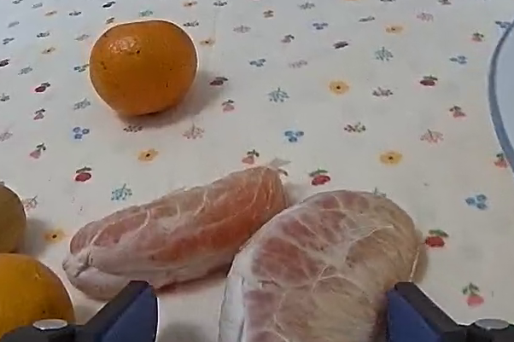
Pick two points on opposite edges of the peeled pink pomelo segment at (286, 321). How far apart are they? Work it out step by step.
Physical size ≈ 3.5 cm
Endpoints: (221, 310), (375, 338)
Size in pixels = √((375 − 221)² + (338 − 310)²) = 157 px
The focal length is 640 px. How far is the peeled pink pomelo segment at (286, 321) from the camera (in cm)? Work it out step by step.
Depth = focal length × physical size ÷ size in pixels = 640 × 3.5 ÷ 157 = 14.3 cm
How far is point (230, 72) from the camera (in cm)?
27.9
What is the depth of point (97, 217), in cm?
21.4
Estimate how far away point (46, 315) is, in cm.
14.9
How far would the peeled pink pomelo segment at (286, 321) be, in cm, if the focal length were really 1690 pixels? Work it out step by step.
Depth = focal length × physical size ÷ size in pixels = 1690 × 3.5 ÷ 157 = 37.7 cm
